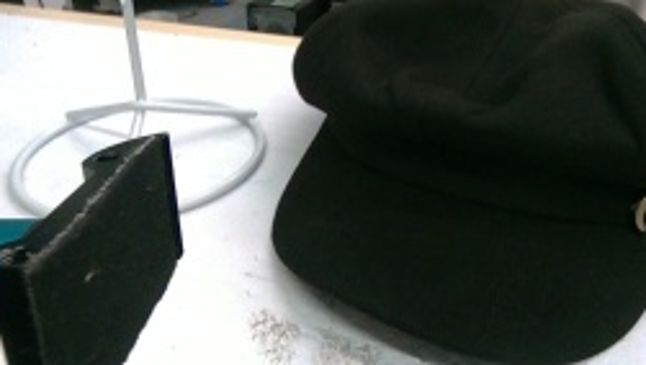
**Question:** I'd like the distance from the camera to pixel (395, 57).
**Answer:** Approx. 24.9 centimeters

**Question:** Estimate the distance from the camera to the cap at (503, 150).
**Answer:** Approx. 19.7 centimeters

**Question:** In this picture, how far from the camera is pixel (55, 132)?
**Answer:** Approx. 34.0 centimeters

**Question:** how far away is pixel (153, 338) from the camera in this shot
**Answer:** Approx. 21.3 centimeters

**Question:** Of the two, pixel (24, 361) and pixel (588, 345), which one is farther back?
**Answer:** Pixel (588, 345)

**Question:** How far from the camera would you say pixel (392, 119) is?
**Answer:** Approx. 21.2 centimeters

